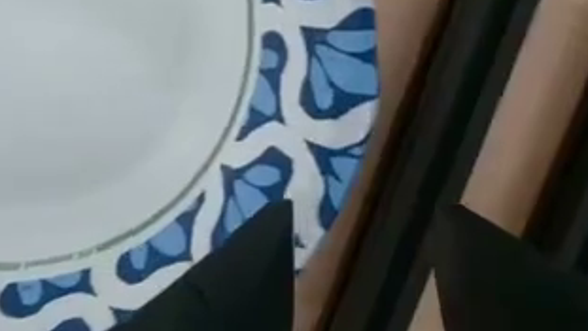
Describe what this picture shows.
Part of a white plate with a blue patterned rim fills the left side of the view. To its right, dark bars run diagonally across a light brown surface. Two dark gripper fingers reach in from the bottom edge.
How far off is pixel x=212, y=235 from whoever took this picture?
Roughly 6.4in.
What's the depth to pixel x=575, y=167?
Around 7.3in.
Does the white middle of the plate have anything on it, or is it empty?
The part of the middle that is in view looks empty.
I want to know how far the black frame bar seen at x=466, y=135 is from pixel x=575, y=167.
It comes to 1.6in.
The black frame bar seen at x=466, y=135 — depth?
Somewhere near 6.8in.
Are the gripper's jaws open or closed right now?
The jaws are open, with a gap between them.
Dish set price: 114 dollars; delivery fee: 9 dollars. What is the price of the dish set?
The dish set costs 114 dollars.
